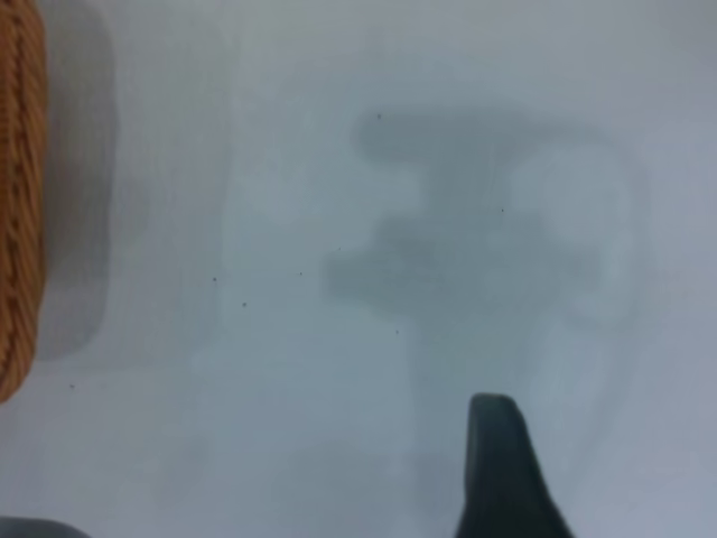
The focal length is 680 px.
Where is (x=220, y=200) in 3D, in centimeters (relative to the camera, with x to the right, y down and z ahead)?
(-7.5, -4.2, 38.7)

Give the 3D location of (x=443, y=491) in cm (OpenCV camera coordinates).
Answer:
(5.5, 13.3, 42.0)

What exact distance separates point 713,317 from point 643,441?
0.086m

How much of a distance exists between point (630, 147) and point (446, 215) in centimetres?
11.2

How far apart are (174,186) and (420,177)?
0.140 meters

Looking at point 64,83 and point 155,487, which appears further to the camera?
point 155,487

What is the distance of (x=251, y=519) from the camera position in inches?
16.39

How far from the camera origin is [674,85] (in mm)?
391

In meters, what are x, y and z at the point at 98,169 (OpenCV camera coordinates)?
(-0.141, -0.058, 0.381)

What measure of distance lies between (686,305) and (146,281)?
0.318m

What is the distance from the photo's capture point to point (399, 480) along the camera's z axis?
1.369ft

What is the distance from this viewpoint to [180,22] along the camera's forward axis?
0.373m

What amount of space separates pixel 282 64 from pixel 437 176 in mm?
107

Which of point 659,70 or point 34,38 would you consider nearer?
point 34,38

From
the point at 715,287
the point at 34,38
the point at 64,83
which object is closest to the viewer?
the point at 34,38

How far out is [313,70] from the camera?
14.95 inches

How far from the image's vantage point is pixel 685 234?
40.4cm

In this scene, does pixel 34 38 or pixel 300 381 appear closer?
pixel 34 38

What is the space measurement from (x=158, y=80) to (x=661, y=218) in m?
0.297

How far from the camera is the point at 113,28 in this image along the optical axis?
371mm

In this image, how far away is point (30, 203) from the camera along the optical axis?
0.979 ft

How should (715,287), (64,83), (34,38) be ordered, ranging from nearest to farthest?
1. (34,38)
2. (64,83)
3. (715,287)

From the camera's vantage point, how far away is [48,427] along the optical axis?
40.1 cm
